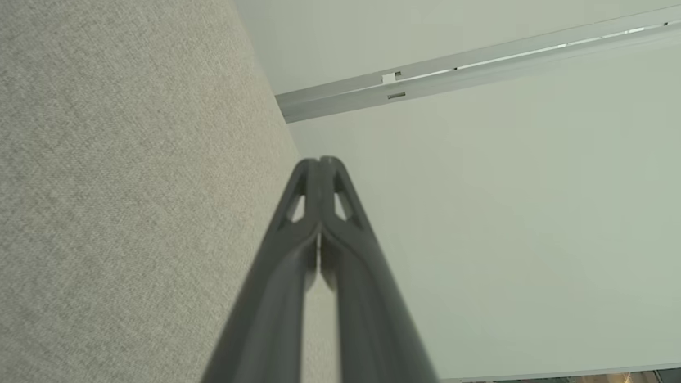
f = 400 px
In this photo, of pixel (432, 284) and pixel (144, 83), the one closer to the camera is pixel (144, 83).
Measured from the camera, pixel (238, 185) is 30.0 cm away.
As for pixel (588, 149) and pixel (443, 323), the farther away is pixel (443, 323).
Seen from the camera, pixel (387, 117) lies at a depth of 78.3 cm.
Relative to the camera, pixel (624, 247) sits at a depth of 88.6 cm.
